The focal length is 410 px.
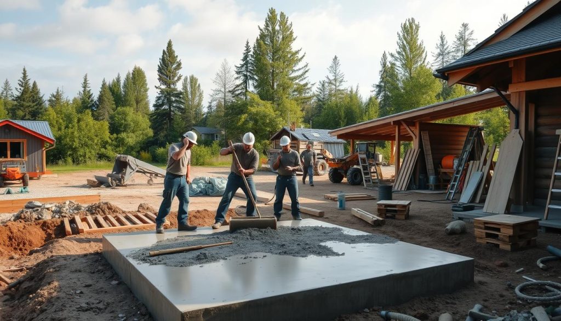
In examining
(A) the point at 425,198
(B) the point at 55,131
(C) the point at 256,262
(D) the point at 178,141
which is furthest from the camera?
(D) the point at 178,141

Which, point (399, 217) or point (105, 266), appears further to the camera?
point (399, 217)

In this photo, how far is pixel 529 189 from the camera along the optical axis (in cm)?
839

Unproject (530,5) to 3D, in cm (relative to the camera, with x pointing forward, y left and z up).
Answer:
(809, -493, 306)

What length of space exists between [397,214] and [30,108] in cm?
5278

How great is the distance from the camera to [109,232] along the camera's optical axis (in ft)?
24.9

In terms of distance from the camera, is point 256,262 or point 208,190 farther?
point 208,190

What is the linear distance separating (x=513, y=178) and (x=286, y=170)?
14.1 ft

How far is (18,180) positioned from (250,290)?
18.3m

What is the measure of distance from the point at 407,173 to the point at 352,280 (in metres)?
12.5

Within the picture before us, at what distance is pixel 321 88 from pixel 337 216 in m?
58.7

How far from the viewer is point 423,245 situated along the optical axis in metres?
7.05

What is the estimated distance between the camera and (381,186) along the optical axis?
12.0m

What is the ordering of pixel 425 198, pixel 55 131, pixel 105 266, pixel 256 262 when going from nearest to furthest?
1. pixel 256 262
2. pixel 105 266
3. pixel 425 198
4. pixel 55 131

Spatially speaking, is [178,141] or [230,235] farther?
[178,141]

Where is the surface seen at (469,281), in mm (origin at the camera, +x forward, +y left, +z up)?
(4852, -2236, -1424)

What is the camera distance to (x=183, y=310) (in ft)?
10.3

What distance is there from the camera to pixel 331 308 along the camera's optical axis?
12.3 ft

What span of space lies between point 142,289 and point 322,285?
5.95 ft

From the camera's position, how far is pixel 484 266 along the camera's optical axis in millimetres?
5758

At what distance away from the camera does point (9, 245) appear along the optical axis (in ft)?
23.8

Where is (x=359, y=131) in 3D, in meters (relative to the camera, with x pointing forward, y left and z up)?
(19.05, -3.65, 1.32)

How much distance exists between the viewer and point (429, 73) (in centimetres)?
4341
